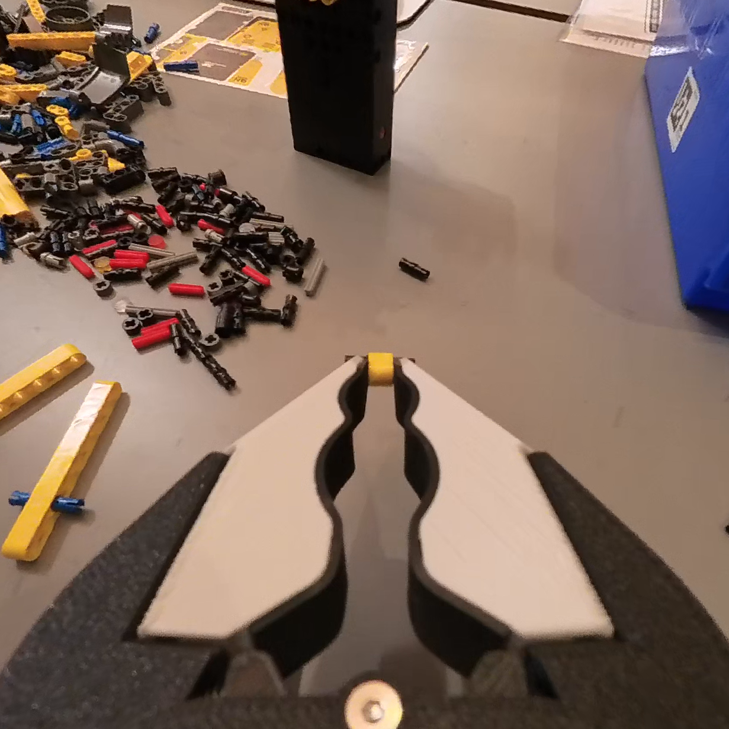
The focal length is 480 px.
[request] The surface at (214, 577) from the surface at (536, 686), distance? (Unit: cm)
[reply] approx. 4.7 centimeters
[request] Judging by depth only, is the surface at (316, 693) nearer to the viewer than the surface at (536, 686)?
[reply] no
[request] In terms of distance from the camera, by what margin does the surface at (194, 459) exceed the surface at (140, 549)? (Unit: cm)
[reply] approx. 10.6 centimeters
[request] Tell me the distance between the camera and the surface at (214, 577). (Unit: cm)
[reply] approx. 6.9 centimeters
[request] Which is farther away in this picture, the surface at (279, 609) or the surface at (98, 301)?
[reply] the surface at (98, 301)
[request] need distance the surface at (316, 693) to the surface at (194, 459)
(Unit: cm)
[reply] approx. 9.2 centimeters
